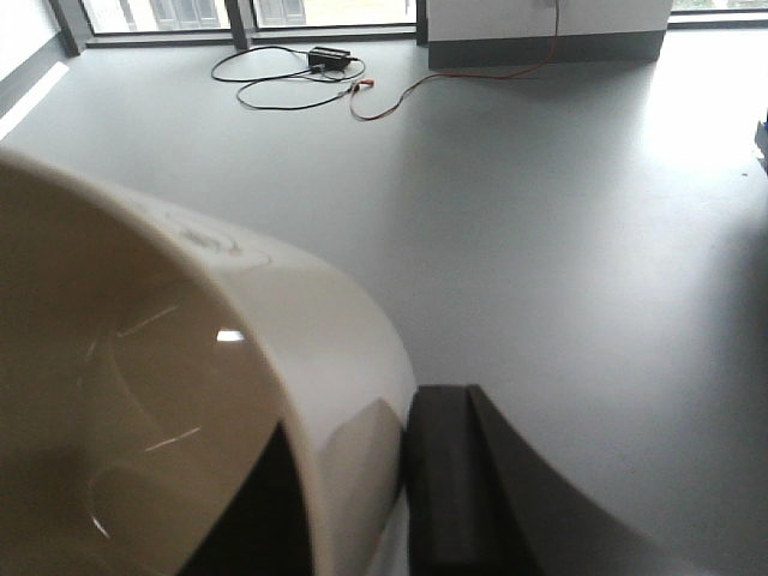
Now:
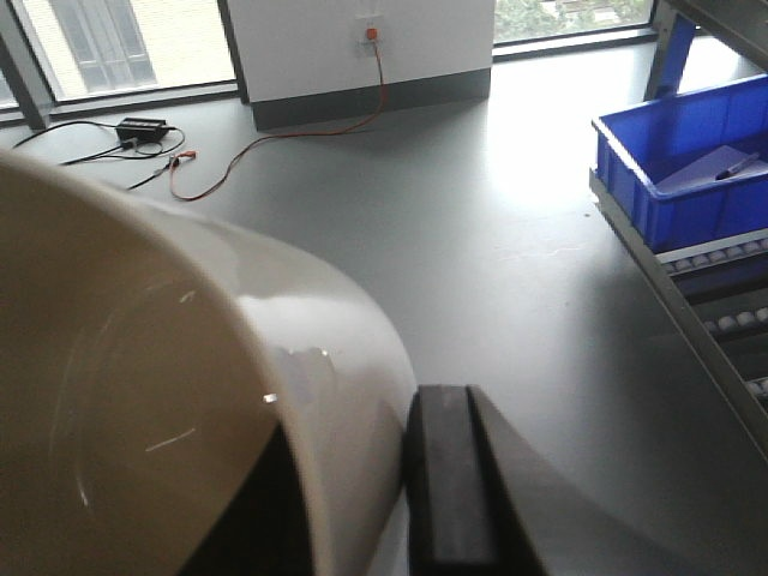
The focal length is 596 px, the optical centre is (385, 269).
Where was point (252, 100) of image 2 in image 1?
[430, 39]
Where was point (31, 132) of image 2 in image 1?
[235, 51]
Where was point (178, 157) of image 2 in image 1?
[358, 84]
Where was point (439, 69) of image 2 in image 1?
[616, 24]
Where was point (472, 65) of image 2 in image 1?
[647, 26]
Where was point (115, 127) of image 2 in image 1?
[307, 53]
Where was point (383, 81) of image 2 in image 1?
[557, 32]
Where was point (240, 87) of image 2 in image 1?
[419, 29]
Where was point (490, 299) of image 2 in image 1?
[627, 237]
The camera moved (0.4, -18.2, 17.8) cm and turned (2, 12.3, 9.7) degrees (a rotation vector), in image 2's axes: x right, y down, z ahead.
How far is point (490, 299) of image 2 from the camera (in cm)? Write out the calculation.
In image 1: (627, 237)
Lens distortion: small
Corrected for the turn = (627, 237) rotated by (-2, -12.3, -9.7) degrees = (482, 232)
Parallax in y = 232 - 299 = -67 px
Pixels from centre = 232 - 269 = -37 px
Depth = (focal length * move down - pixels from centre * move ahead) / parallax = (596 * (-18.2) - (-37) * 17.8) / (-67) = (-10847.2 - (-658.6)) / (-67) = -10188.6 / (-67) = 152.1 cm
